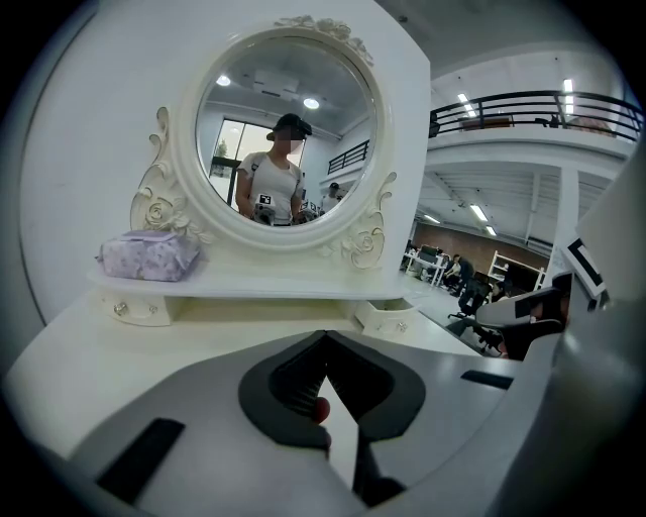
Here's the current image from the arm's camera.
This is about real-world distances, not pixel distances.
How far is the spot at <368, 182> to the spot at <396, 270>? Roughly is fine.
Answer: 38 cm
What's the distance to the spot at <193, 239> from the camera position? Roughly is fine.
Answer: 25 cm
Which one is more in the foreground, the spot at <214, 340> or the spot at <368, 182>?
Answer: The spot at <214, 340>
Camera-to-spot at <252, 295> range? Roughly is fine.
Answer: 24 cm
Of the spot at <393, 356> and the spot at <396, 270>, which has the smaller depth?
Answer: The spot at <393, 356>
